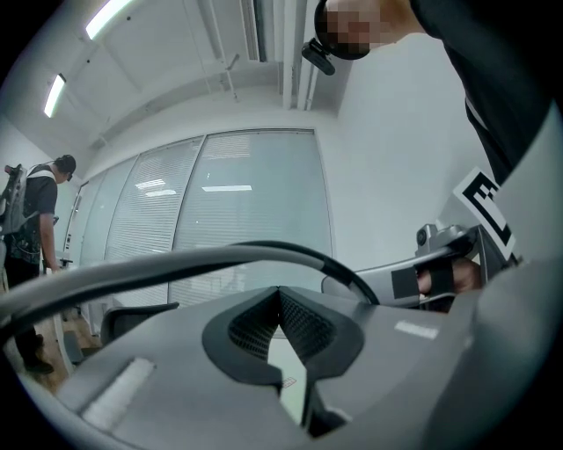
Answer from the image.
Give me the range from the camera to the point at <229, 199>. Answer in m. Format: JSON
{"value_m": 0.877}

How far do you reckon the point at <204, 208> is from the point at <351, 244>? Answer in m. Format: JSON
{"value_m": 1.010}

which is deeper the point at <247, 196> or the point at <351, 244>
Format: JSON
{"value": "point at <247, 196>"}

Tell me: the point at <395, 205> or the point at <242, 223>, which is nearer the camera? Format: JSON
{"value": "point at <395, 205>"}

